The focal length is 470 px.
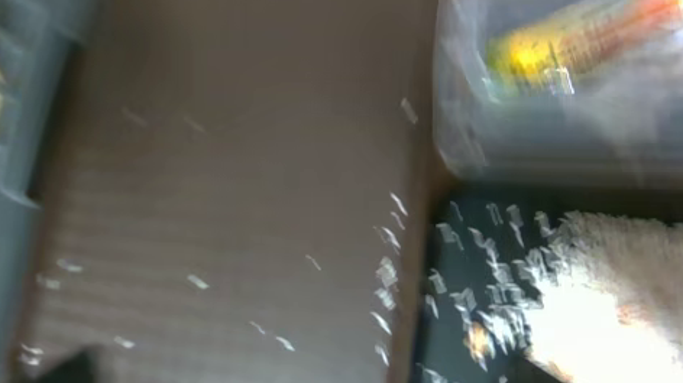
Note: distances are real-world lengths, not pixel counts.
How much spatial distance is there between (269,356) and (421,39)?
243 mm

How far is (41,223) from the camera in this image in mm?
350

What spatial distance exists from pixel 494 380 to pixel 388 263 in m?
0.092

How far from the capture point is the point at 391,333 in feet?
0.967

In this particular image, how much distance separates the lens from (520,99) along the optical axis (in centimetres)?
31.5

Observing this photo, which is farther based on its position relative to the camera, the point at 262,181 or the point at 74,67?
the point at 74,67

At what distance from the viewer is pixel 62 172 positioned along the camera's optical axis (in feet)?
1.178

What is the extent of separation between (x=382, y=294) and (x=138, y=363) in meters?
0.178

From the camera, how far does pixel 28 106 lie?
0.351 metres

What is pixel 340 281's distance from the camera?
308 mm

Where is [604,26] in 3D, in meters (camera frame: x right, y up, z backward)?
(0.156, 0.098, -0.302)

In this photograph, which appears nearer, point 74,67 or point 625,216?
point 625,216

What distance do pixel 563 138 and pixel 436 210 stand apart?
0.090 metres

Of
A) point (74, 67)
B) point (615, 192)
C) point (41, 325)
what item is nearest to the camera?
point (615, 192)

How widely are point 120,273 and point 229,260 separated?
0.086 metres

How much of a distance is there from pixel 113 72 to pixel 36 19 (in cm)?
6.9

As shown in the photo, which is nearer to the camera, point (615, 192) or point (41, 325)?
point (615, 192)

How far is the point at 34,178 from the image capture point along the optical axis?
1.164 ft

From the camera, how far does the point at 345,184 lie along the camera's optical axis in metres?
0.325

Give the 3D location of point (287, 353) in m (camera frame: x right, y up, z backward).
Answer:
(-0.036, -0.106, -0.301)

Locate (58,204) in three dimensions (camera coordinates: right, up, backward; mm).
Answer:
(-225, -10, -353)

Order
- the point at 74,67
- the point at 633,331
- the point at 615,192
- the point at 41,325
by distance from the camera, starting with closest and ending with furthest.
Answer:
the point at 633,331 → the point at 615,192 → the point at 41,325 → the point at 74,67

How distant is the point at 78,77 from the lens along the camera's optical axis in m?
0.379
